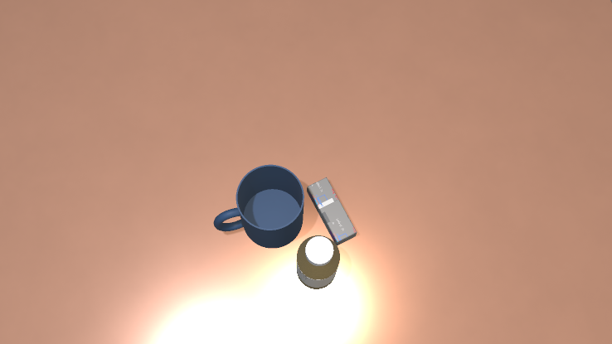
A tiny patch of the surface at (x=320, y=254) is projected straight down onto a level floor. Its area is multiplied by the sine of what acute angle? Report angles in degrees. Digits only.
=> 90
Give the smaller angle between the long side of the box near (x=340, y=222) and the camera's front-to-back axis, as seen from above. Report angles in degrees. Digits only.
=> 30
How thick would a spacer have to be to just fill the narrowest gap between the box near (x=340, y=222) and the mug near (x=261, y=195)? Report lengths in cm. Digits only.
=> 1.6
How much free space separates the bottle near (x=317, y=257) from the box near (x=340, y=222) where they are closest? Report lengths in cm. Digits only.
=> 1.4
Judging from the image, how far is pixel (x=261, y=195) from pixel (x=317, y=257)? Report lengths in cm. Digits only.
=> 16.2
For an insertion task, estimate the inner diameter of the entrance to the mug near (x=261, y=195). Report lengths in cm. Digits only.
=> 7.3
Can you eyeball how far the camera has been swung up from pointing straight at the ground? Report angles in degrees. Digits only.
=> 18
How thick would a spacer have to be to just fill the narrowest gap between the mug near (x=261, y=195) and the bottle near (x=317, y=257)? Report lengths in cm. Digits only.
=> 2.1
